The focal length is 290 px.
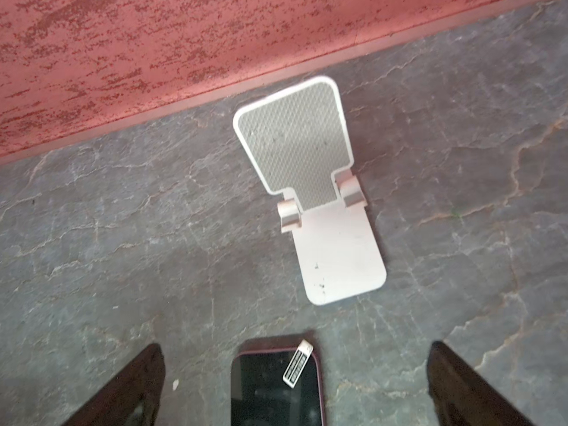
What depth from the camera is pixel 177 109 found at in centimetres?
37.3

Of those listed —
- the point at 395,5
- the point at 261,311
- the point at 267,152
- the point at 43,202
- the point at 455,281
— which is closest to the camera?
the point at 267,152

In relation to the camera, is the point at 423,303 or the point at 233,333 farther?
the point at 233,333

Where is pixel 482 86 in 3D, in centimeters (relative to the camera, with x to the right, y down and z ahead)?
(18.7, -11.1, 26.3)

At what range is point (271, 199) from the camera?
11.33 inches

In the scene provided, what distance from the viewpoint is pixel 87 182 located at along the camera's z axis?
0.367 m

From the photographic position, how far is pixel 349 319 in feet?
0.766

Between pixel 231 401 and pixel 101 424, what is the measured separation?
0.183 m

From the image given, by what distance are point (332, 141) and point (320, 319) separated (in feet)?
0.440

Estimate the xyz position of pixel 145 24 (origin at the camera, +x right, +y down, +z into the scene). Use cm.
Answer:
(-14.2, -18.1, 29.4)

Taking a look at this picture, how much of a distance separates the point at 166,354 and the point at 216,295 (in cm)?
6.4

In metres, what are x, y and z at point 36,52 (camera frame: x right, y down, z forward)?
(-0.266, -0.161, 0.311)

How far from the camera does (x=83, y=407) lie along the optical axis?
2.89 inches

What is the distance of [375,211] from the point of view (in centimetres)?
25.5

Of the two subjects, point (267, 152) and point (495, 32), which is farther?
point (495, 32)

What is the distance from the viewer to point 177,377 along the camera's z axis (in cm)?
25.8

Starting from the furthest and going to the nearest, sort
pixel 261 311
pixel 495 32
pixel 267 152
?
pixel 495 32, pixel 261 311, pixel 267 152

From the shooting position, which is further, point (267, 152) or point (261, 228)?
point (261, 228)

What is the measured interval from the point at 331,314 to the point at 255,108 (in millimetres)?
160

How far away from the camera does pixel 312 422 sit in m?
0.210

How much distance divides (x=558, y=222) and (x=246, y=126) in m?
0.238

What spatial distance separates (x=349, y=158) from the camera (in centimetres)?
20.0

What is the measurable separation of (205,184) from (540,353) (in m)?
0.306
